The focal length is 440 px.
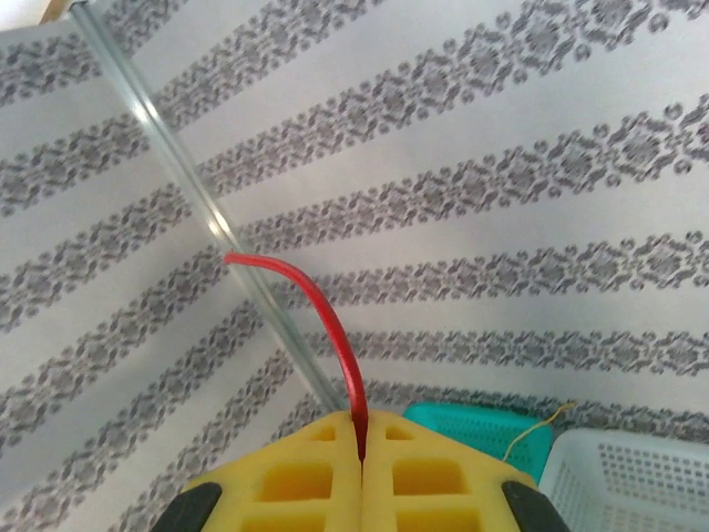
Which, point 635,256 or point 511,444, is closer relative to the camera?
point 635,256

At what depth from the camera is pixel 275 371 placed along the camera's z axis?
941 millimetres

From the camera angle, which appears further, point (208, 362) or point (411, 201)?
point (208, 362)

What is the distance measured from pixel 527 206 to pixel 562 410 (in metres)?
0.36

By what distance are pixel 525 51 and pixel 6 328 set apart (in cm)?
74.6

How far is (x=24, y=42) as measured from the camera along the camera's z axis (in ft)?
2.11

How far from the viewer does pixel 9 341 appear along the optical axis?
60.5 cm

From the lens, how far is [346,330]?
86.6 cm

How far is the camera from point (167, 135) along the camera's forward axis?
2.559 ft

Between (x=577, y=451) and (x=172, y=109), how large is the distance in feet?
2.74

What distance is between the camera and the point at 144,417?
2.411ft

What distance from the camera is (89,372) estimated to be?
67.8 centimetres

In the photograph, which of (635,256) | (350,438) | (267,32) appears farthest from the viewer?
(267,32)

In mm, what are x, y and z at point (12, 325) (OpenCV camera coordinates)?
(-484, 77, 610)

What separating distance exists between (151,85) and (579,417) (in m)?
0.89

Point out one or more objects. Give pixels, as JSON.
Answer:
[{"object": "red cable", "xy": [327, 316]}]

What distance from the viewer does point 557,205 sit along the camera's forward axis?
50.4 centimetres

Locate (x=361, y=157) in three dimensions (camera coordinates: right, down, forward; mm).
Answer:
(10, -158, 611)
